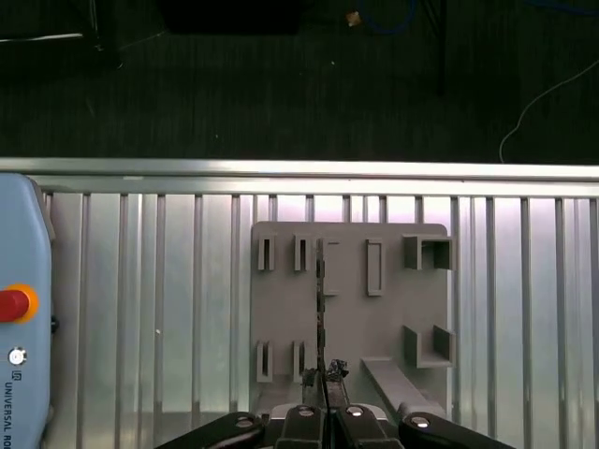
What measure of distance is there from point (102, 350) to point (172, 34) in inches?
45.14

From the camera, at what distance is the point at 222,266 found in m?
0.393

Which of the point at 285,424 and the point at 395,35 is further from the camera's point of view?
the point at 395,35

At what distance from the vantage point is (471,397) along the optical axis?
1.302ft

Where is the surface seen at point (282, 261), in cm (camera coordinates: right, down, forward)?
(-1.7, 3.3, 39.0)

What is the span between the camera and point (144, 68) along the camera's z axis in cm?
120.2

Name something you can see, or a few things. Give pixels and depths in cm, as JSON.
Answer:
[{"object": "grey fixture plate", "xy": [356, 319], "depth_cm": 38.9}]

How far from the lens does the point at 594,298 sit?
40.6 cm

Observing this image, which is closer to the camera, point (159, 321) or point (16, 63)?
point (159, 321)

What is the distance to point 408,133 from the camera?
4.032 feet

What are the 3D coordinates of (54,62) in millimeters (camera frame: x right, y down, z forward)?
(-792, -545, 1192)

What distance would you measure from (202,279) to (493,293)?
31.5 cm

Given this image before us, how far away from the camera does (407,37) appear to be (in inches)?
48.78

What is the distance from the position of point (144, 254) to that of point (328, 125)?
0.941 metres

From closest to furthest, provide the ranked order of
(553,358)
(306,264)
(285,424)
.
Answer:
(285,424)
(306,264)
(553,358)

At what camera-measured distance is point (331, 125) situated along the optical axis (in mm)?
1217

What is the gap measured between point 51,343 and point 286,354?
22.9 cm

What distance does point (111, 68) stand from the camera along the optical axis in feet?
3.931
